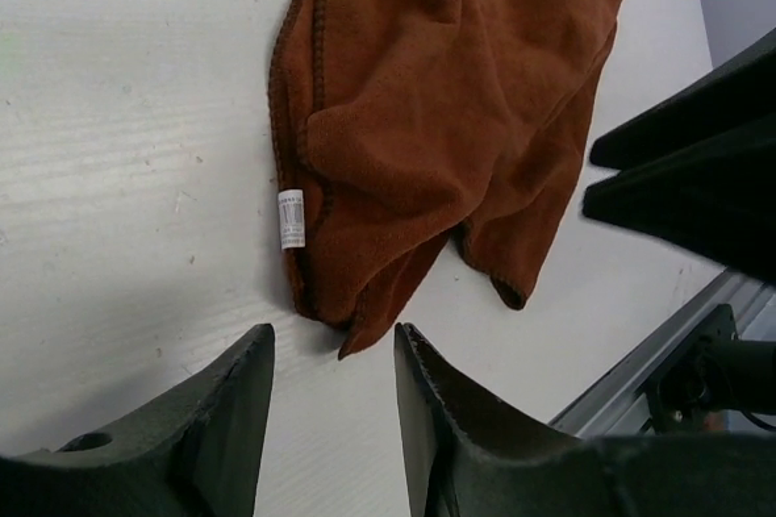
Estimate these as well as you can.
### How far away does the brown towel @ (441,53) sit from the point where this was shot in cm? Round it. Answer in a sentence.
The estimated depth of the brown towel from the camera is 25cm.

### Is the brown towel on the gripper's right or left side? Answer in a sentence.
The side of the gripper that the brown towel is on is the right.

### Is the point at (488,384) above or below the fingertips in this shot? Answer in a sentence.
In the shot, the point at (488,384) is below the fingertips.

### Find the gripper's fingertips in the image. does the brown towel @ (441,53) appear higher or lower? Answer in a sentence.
In the image, the brown towel @ (441,53) appears higher than the gripper's fingertips.

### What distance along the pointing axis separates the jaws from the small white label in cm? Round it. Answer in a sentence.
Looking down the gripper's axis, the fingertips are behind the small white label by 7cm.

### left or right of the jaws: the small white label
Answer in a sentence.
In this image, the small white label sits on the gripper's left.

